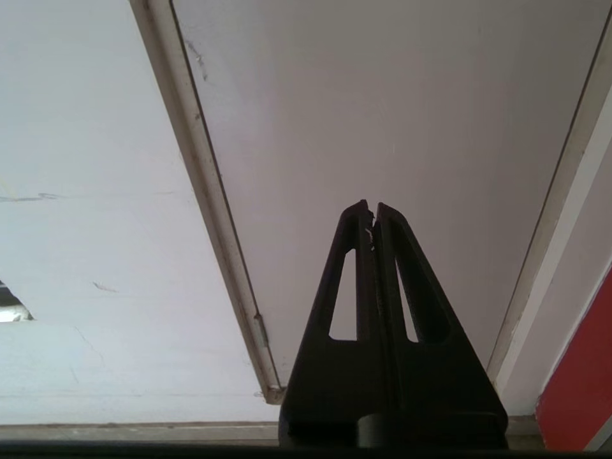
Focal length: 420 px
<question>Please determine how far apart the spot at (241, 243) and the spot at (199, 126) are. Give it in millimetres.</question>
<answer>220 mm</answer>
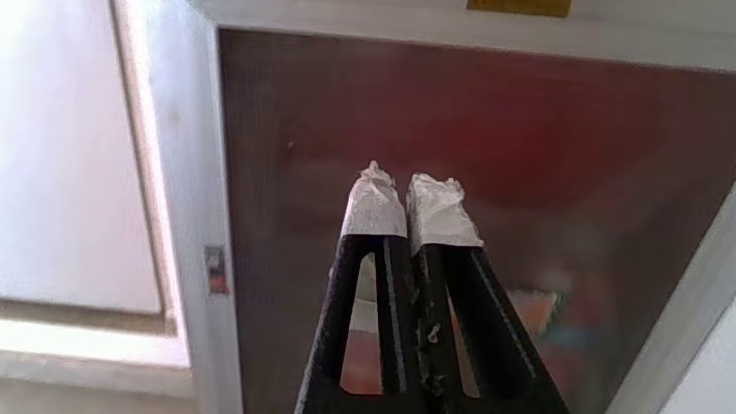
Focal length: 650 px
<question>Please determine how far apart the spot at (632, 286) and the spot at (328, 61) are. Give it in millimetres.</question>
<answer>482 mm</answer>
